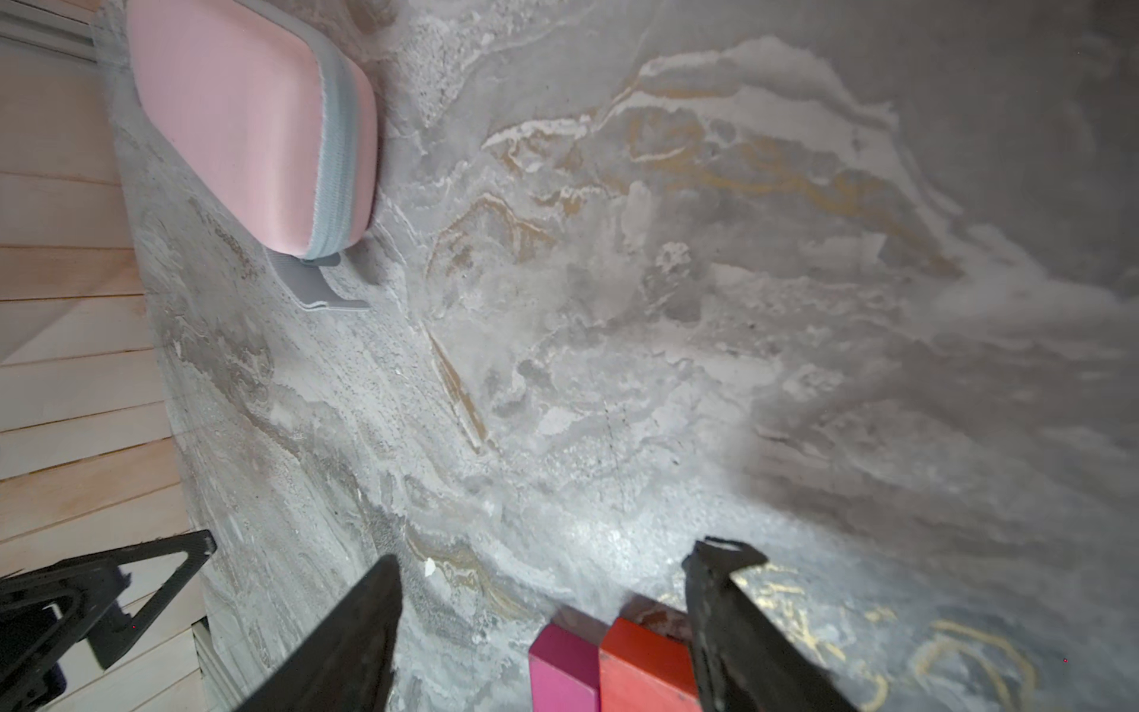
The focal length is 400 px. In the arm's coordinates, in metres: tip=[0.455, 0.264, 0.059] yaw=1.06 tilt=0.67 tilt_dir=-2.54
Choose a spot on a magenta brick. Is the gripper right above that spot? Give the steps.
Magenta brick: at (563, 658)
Where the gripper would land: (630, 493)
Error right in the image ≈ -0.019 m
Error up in the image ≈ -0.064 m
Image right, in the arm's axes = (cos(yaw), sin(yaw)) = (cos(1.06), sin(1.06)) = (0.489, 0.872)
Image up, in the arm's axes = (-sin(yaw), cos(yaw)) = (-0.872, 0.489)
Move = error right × image right + error up × image up = -0.019 × (0.489, 0.872) + (-0.064) × (-0.872, 0.489) = (0.047, -0.048) m
New position = tip + move = (0.455, 0.264) + (0.047, -0.048) = (0.502, 0.216) m
Length of the move = √(0.047² + (-0.048)²) = 0.067 m
Lined up (within 0.02 m)? 0.067 ≥ 0.02, so no
